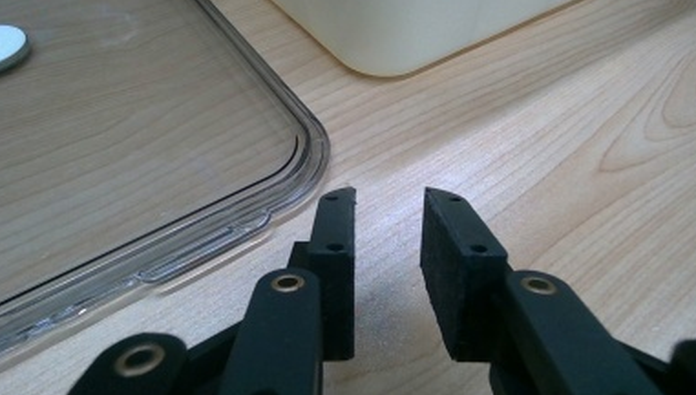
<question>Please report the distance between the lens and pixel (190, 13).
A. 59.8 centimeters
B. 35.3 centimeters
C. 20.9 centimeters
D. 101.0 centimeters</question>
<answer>C</answer>
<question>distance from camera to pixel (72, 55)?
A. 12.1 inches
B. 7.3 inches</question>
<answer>B</answer>
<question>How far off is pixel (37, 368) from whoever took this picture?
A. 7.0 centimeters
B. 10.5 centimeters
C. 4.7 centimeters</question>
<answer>B</answer>
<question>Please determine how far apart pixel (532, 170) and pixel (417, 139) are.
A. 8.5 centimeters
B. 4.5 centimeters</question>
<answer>B</answer>
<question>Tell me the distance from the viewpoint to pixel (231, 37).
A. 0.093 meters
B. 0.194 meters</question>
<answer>B</answer>
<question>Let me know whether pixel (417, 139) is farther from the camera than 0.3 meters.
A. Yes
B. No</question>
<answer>B</answer>
